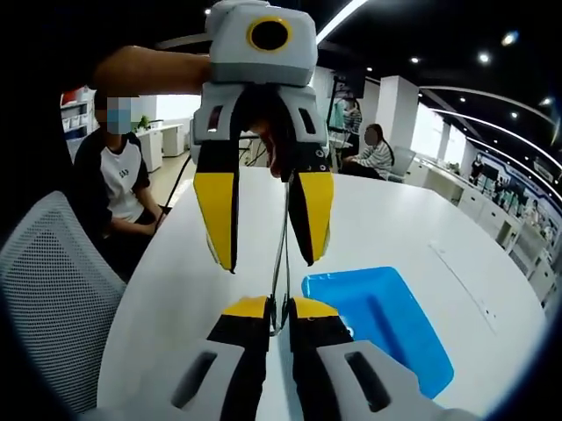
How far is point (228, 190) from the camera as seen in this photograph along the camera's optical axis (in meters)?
0.089

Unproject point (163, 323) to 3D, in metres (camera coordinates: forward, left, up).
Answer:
(0.145, 0.130, -0.119)

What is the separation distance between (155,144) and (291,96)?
3.490 meters

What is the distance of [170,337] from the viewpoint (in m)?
0.134

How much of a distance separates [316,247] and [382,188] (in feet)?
2.216

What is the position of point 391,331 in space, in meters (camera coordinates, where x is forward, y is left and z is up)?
(0.159, -0.128, -0.139)

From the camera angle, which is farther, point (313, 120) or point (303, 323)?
point (313, 120)

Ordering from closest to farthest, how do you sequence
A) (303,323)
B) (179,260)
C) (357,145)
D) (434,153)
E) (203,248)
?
(303,323), (179,260), (203,248), (357,145), (434,153)

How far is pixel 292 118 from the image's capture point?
0.112 m

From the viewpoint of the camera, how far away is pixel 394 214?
1.481ft

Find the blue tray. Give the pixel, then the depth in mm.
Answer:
[378,317], 182 mm

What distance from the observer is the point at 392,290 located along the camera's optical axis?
0.181 meters

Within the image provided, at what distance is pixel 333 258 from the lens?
0.280 meters

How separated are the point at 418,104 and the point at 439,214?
15.688 feet

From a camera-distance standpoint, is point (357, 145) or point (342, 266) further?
point (357, 145)

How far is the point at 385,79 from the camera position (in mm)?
2920

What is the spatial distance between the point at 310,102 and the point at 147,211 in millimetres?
880

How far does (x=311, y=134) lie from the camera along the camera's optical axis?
11.1 centimetres

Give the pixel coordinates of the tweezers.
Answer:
(284, 231)
